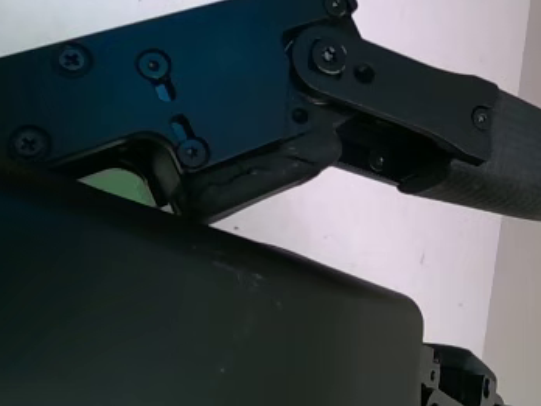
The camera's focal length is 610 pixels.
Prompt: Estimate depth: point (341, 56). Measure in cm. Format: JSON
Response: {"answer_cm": 9.0}

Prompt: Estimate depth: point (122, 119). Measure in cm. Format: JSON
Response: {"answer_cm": 8.2}

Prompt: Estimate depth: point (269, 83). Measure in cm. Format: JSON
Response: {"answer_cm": 8.8}

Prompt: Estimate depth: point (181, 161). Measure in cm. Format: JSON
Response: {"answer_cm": 8.3}

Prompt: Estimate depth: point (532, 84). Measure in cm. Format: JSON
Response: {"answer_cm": 81.8}

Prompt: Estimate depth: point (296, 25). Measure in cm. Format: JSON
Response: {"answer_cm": 9.1}

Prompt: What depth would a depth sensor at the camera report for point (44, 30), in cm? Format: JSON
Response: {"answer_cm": 22.8}

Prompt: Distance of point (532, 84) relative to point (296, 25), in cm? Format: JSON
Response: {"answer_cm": 82.7}

